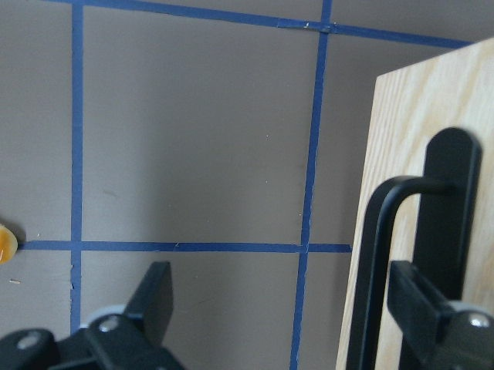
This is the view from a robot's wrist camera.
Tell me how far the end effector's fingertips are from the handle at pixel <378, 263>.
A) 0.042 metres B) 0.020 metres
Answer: A) 0.042 metres
